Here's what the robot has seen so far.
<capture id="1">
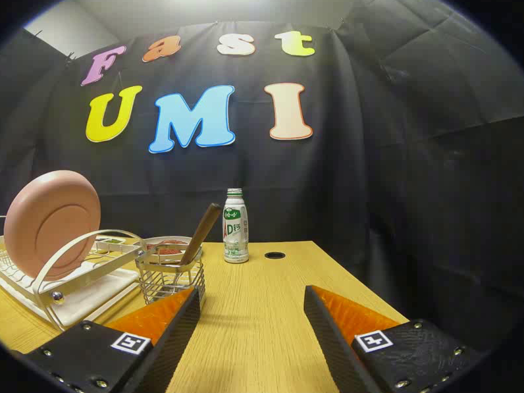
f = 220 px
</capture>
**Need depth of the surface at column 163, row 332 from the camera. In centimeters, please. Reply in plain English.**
The camera is separated from the surface at column 163, row 332 by 7.6 centimeters.

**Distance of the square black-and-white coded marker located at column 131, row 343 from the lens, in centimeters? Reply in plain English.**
The depth of the square black-and-white coded marker located at column 131, row 343 is 5.5 centimeters.

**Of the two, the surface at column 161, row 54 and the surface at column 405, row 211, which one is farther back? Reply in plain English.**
Of the surface at column 161, row 54 and the surface at column 405, row 211, the camera is farther from the surface at column 161, row 54.

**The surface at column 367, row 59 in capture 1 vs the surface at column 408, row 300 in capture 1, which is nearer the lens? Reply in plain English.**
Out of the surface at column 367, row 59 in capture 1 and the surface at column 408, row 300 in capture 1, closest to the camera is the surface at column 408, row 300 in capture 1.

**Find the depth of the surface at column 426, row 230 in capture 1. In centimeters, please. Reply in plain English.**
The distance from the camera to the surface at column 426, row 230 in capture 1 is 49.9 centimeters.

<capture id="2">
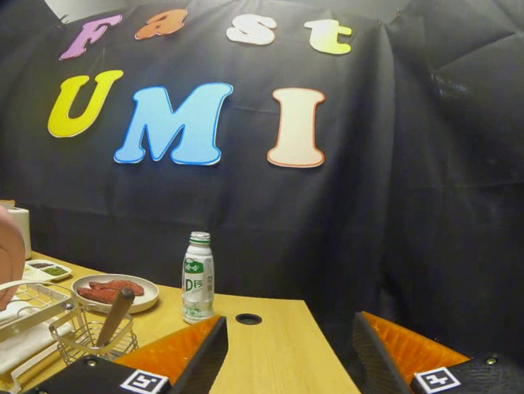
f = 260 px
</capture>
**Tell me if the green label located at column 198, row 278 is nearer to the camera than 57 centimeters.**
Yes

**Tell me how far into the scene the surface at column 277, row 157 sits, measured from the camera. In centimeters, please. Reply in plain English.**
The distance between the lens and the surface at column 277, row 157 is 73.3 centimeters.

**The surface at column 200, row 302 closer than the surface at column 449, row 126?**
Yes

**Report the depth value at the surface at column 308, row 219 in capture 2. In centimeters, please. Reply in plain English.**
Seen from the camera, the surface at column 308, row 219 in capture 2 lies at a depth of 70.6 centimeters.

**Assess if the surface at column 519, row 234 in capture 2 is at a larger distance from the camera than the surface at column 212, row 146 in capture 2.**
No

